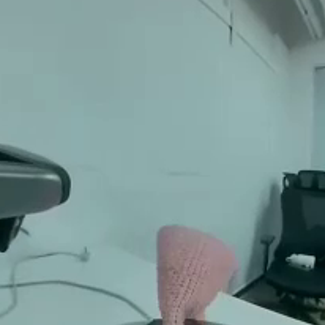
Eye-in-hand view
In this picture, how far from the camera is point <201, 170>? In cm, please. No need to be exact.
roughly 142 cm

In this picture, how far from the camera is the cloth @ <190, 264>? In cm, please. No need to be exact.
roughly 11 cm

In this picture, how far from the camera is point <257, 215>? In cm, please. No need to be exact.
roughly 200 cm

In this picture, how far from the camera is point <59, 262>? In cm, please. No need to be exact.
roughly 72 cm

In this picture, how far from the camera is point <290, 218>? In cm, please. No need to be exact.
roughly 177 cm

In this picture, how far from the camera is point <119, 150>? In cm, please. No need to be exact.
roughly 103 cm

